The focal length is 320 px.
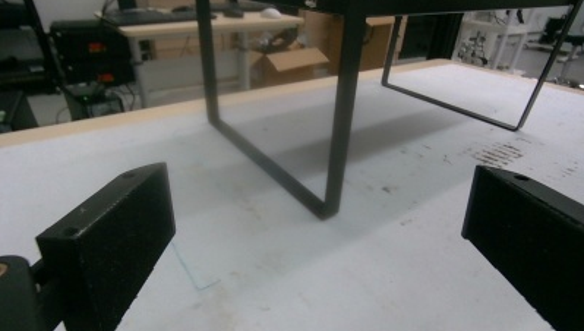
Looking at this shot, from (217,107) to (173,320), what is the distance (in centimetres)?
25.2

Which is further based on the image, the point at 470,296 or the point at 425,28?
the point at 425,28

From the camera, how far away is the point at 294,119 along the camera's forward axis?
316 mm

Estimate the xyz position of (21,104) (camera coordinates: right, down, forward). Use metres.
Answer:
(-1.028, -0.231, 1.176)

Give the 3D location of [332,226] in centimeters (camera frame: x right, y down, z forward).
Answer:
(2.9, 4.4, 22.9)

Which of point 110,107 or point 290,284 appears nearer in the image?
point 290,284

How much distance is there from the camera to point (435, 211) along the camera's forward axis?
9.77 inches

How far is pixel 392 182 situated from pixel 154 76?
1569 mm

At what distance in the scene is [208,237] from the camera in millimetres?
214

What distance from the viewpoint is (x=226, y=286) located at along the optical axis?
0.598 feet

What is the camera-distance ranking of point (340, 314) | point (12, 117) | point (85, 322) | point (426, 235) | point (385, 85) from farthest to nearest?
point (12, 117)
point (385, 85)
point (426, 235)
point (340, 314)
point (85, 322)

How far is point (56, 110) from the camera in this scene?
198.3 cm

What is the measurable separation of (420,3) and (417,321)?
7.22 inches

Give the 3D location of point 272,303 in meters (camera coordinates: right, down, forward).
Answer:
(-0.011, 0.076, 0.174)

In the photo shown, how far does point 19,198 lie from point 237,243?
178mm

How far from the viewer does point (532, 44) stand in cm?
398.3

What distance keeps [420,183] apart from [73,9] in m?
2.964

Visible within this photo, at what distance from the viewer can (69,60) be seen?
85.81 inches

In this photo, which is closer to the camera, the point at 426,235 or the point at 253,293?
the point at 253,293

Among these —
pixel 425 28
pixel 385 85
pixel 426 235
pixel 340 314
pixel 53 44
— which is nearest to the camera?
pixel 340 314

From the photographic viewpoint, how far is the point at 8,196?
0.784ft

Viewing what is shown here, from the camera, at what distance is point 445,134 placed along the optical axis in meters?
0.371

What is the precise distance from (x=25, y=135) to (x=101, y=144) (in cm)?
9.4
